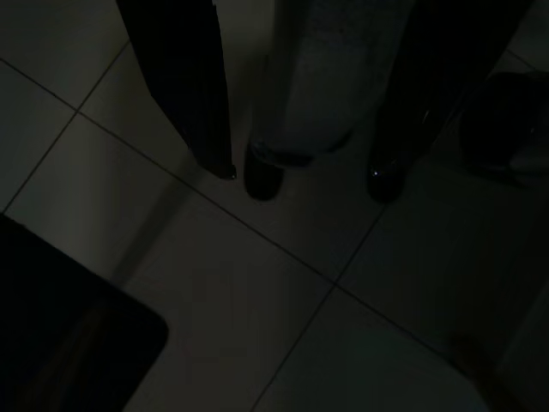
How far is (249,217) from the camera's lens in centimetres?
66.3

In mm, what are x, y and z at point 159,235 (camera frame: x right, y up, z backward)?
(-226, -42, -654)

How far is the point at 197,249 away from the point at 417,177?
0.459 meters

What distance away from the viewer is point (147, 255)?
652 mm

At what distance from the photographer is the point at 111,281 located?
2.126ft

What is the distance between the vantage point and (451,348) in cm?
65.3

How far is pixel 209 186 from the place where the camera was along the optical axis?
0.661 m

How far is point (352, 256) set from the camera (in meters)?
0.670

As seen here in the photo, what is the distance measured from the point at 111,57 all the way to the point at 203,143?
0.715 meters

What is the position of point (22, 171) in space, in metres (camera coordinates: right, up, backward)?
(-0.493, 0.083, -0.649)

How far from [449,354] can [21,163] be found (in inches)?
36.34

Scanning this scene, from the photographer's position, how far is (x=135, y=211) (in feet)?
2.145

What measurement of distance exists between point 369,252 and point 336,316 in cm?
14.1

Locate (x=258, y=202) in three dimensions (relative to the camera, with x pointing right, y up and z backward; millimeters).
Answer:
(-34, 23, -665)

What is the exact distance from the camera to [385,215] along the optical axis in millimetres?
676

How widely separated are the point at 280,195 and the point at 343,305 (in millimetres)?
249

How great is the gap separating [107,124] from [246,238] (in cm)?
35.2

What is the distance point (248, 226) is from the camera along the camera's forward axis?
66.2cm
